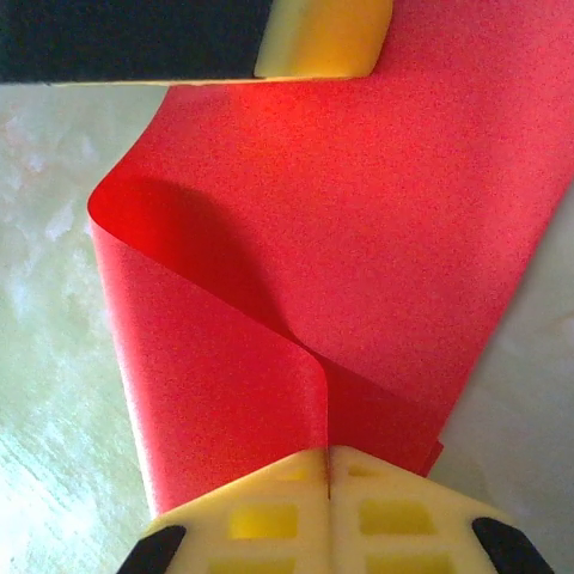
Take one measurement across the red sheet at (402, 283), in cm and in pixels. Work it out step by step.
Real size ≈ 7.9 cm
Edge pixels: (372, 76), (429, 468)
Apparent size = √((429 − 372)² + (468 − 76)²) = 396 px
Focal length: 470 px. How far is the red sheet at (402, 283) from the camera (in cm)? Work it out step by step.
Distance = focal length × real size / apparent size = 470 × 7.9 / 396 = 9.4 cm
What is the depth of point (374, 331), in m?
0.09
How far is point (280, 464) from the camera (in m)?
0.08
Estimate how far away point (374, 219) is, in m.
0.09
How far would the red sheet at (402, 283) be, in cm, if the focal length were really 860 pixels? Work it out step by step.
Distance = focal length × real size / apparent size = 860 × 7.9 / 396 = 17.2 cm
